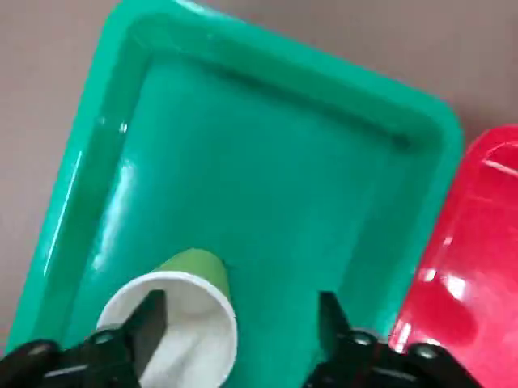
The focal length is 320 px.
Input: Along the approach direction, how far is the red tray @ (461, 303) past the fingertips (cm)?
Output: Still 11.3 cm.
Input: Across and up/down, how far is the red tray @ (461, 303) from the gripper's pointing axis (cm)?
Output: The alignment correction needed for the red tray @ (461, 303) in the end effector's frame is 18.2 cm to the right and 5.6 cm down.
